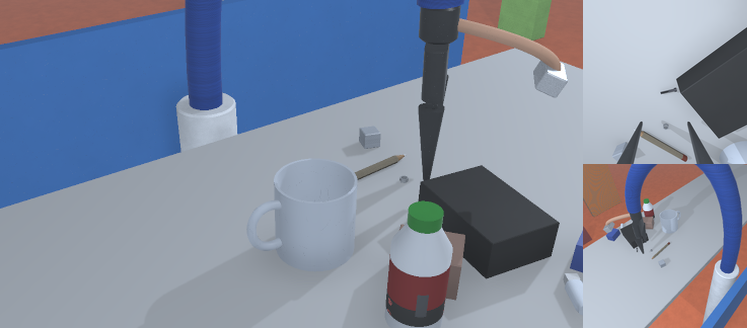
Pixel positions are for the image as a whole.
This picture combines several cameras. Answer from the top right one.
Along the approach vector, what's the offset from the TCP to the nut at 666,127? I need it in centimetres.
2.1 cm along the approach axis.
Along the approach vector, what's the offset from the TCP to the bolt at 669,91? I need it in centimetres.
2.1 cm along the approach axis.
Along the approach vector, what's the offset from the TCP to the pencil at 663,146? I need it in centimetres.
1.3 cm along the approach axis.
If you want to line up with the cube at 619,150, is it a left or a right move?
It's left for the cube at 619,150.
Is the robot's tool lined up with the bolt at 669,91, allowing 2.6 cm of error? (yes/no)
no
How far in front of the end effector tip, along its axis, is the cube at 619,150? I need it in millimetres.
5 mm.
